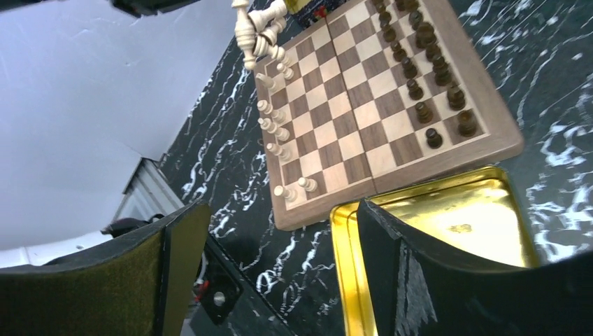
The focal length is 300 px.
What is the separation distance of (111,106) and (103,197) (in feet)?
0.692

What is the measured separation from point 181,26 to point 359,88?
0.425 m

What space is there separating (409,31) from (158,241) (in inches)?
14.89

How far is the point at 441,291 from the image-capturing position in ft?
0.212

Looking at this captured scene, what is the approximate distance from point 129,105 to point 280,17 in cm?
48.0

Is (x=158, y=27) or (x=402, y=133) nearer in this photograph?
(x=402, y=133)

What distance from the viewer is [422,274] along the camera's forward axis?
0.074 m

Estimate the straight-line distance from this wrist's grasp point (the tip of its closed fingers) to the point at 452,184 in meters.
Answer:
0.218

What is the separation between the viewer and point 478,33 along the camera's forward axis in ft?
1.131

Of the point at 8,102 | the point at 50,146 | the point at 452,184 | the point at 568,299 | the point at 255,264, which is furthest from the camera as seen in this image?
the point at 50,146

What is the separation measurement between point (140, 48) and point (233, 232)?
400 millimetres

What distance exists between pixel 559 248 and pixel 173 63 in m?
0.676

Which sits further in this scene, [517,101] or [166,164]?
[166,164]

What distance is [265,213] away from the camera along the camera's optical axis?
17.72 inches

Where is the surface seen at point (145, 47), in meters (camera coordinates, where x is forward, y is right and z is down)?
(0.582, -0.294, -0.238)

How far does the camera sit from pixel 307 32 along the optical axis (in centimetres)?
46.4

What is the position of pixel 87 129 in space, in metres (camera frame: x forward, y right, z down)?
(0.584, -0.407, -0.082)

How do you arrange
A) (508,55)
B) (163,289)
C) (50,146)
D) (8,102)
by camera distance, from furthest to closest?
(50,146) > (8,102) > (508,55) > (163,289)

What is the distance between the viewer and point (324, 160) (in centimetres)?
38.6

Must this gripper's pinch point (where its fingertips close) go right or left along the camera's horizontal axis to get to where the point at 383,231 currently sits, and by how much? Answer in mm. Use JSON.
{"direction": "right", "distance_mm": 38}

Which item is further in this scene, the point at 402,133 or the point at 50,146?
the point at 50,146

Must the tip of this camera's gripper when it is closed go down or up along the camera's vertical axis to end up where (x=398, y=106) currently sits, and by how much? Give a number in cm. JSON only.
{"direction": "up", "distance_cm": 9.3}

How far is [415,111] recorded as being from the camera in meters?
0.335

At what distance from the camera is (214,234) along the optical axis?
500 millimetres

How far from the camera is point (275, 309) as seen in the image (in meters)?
0.399

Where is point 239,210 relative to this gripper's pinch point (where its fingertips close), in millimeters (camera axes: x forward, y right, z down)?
(332, -83, 44)

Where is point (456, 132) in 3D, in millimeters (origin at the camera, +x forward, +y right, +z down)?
(306, 162, -39)
